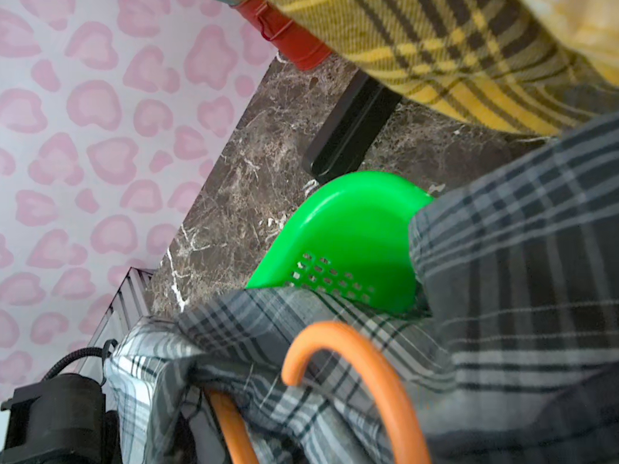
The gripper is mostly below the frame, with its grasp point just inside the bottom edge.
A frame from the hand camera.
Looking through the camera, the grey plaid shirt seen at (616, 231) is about 11.5 cm away.
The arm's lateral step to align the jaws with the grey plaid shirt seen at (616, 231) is 9.4 cm right.
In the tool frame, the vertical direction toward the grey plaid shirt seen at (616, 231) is up.
